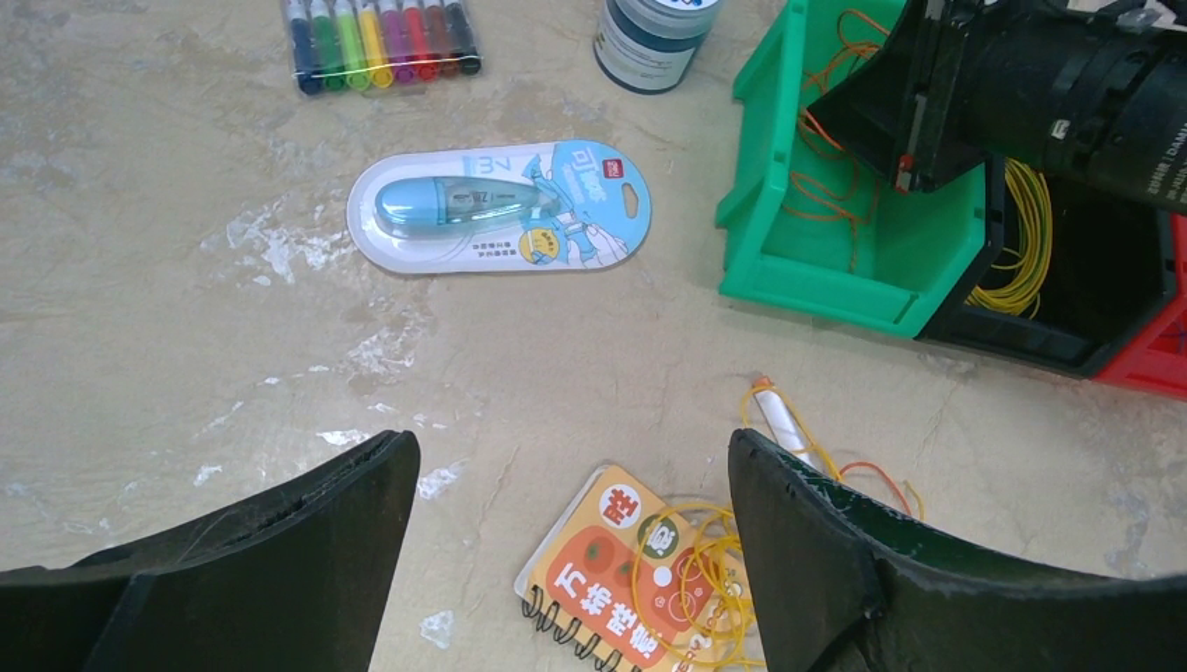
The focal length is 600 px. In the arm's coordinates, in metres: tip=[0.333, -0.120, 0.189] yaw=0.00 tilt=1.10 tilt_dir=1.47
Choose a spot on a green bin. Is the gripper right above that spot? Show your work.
Green bin: pixel (921, 237)
Going straight down, the gripper lands at: (521, 474)
Gap right in the picture ≈ 0.217 m
Gap up in the picture ≈ 0.131 m
Picture right, in the arm's axes = (cos(yaw), sin(yaw)) = (cos(0.00), sin(0.00)) = (1.000, 0.000)
Picture up, in the arm's axes = (-sin(yaw), cos(yaw)) = (0.000, 1.000)
Move = gap right × picture right + gap up × picture up = 0.217 × (1.000, 0.000) + 0.131 × (0.000, 1.000) = (0.217, 0.131) m
Target = tip + move = (0.333, -0.120) + (0.217, 0.131) = (0.550, 0.011) m
Distance to move = √(0.217² + 0.131²) = 0.253 m
Lined up (within 0.02 m)? 0.253 ≥ 0.02, so no
